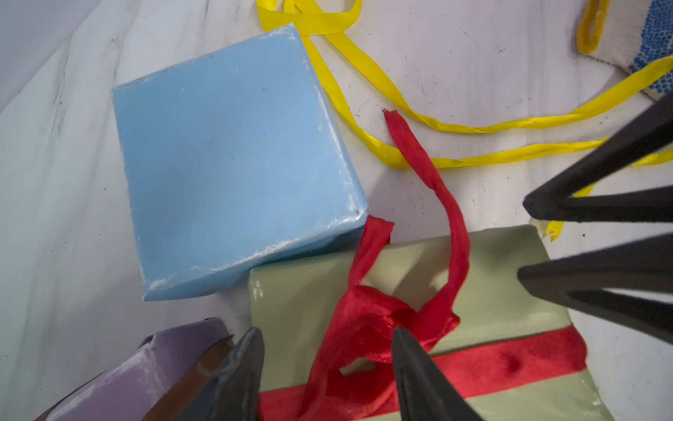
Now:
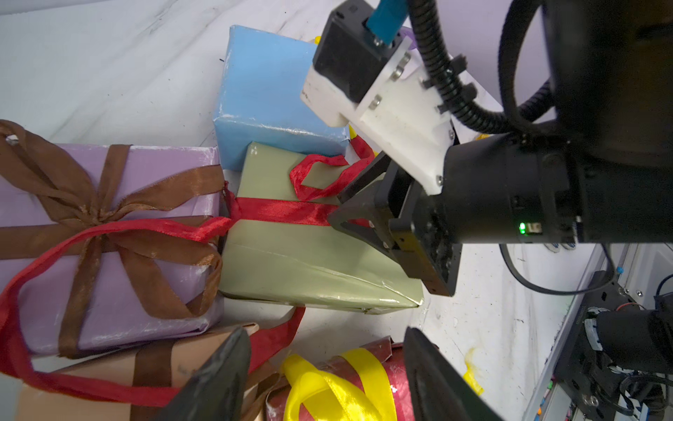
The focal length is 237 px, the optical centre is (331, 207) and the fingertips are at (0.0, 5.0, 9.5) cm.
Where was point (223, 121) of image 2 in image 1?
[158, 293]
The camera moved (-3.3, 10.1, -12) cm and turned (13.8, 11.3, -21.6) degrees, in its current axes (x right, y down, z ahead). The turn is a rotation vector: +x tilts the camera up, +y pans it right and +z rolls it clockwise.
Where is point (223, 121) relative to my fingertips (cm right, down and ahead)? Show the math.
Match in image 1: (158, 293)
Lens distortion: small
Without the rotation = (158, 293) rotated by (-13.8, -11.3, 21.6) degrees = (8, 283)
Parallax in x = 8 − 223 = -215 px
Pixels from centre = 8 − 331 = -323 px
Depth = (focal length × move right − pixels from centre × move ahead) ÷ parallax = (237 × (-3.3) − (-323) × (-12)) ÷ (-215) = (-782.1 − 3876) ÷ (-215) = -4658.1 ÷ (-215) = 21.7 cm
Right of the camera ≈ -9.8 cm
Down from the camera ≈ -7.3 cm
Offset = (right, down, depth) − fingertips = (-9.8, -7.3, 21.7) − (0.0, 5.0, 9.5) = (-9.8, -12.3, 12.2) cm
If I closed now, would that point be between the fingertips? no
